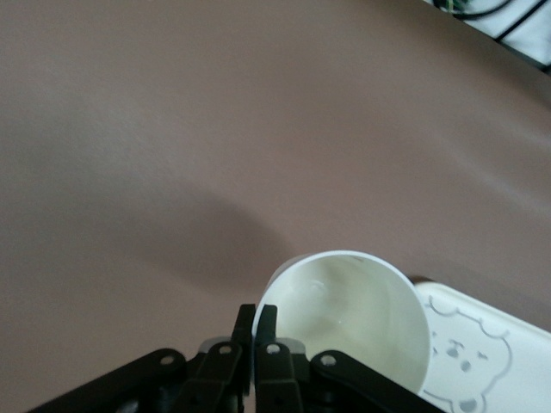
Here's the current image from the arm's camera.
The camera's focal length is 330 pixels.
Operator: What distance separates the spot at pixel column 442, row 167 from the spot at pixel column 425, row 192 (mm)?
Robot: Around 27 millimeters
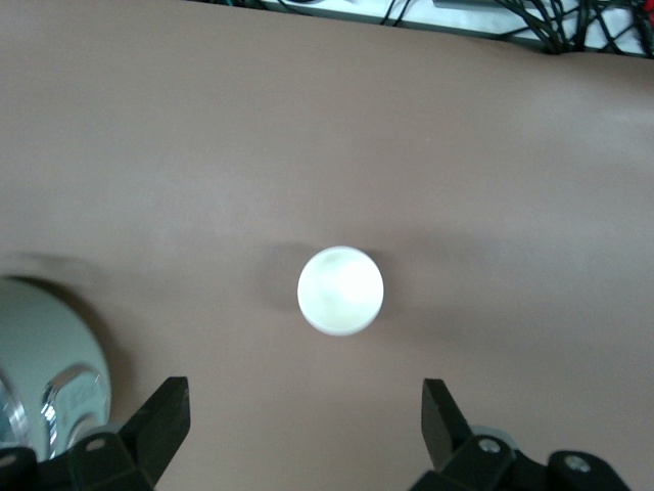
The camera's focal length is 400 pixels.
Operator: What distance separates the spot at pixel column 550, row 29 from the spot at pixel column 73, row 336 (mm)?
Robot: Around 560 millimeters
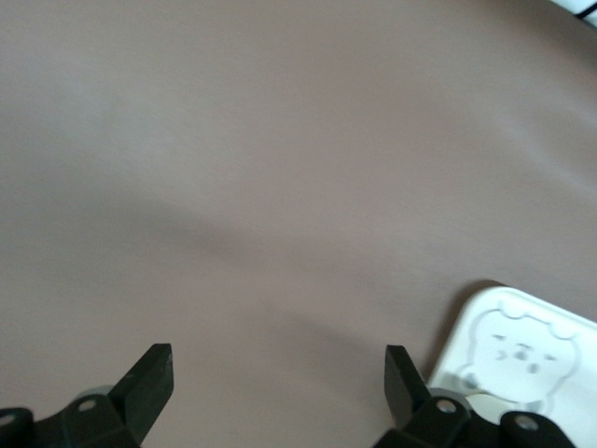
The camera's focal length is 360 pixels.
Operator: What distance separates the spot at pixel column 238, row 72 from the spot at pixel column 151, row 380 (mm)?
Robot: Around 236 millimeters
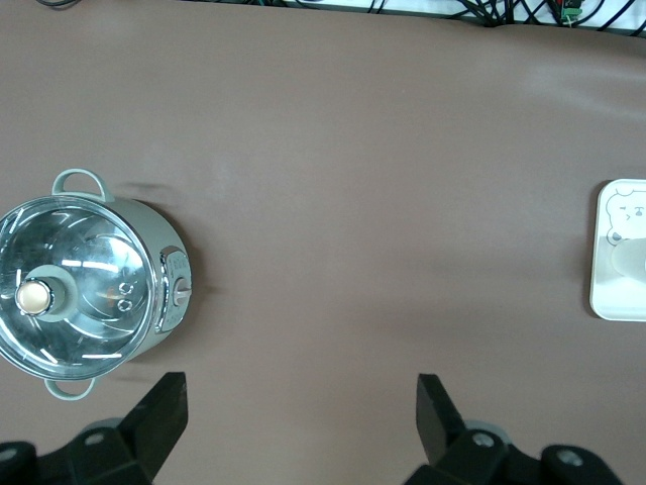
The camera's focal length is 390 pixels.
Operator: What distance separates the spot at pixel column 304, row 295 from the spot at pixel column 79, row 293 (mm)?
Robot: Around 326 millimeters
